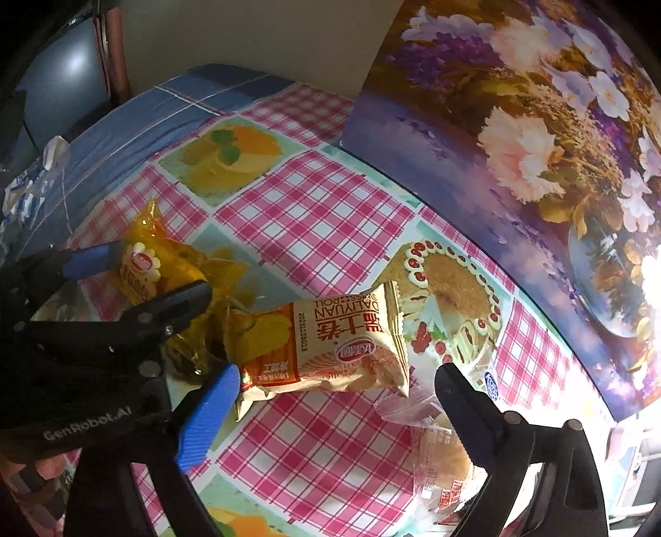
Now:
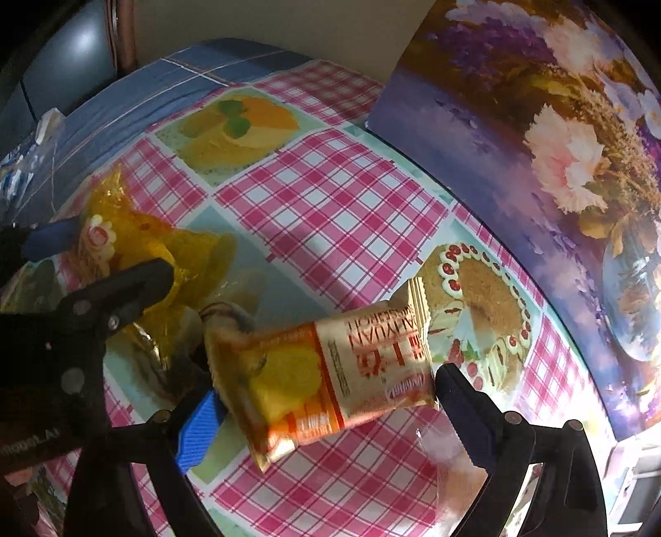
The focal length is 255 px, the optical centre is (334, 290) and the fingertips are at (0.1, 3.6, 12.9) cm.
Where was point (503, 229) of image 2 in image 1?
[469, 225]
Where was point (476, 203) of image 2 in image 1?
[441, 204]
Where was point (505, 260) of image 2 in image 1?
[471, 252]
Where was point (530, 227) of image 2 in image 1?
[492, 220]
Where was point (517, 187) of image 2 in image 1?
[476, 186]
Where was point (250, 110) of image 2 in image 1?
[239, 139]
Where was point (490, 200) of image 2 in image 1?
[452, 200]
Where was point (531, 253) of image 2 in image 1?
[497, 244]
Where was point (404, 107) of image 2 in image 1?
[371, 124]
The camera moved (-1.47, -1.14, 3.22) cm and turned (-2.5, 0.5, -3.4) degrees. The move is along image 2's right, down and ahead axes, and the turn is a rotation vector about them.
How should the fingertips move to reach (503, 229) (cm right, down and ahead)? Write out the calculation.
In image 1: (469, 225)
Lens distortion: too large to triangulate
Estimated depth ≈ 17.4 cm
Right of the camera ≈ 14.0 cm
Down from the camera ≈ -5.1 cm
From the fingertips = (right, down, depth) − fingertips = (14.0, -5.1, 17.4) − (0.1, 3.6, 12.9) = (13.9, -8.7, 4.5) cm
Between the fingers? no
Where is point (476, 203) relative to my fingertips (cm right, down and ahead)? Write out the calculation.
In image 1: (441, 204)
Lens distortion: too large to triangulate
Estimated depth ≈ 17.7 cm
Right of the camera ≈ 11.7 cm
Down from the camera ≈ -7.2 cm
From the fingertips = (right, down, depth) − fingertips = (11.7, -7.2, 17.7) − (0.1, 3.6, 12.9) = (11.6, -10.8, 4.8) cm
Between the fingers? no
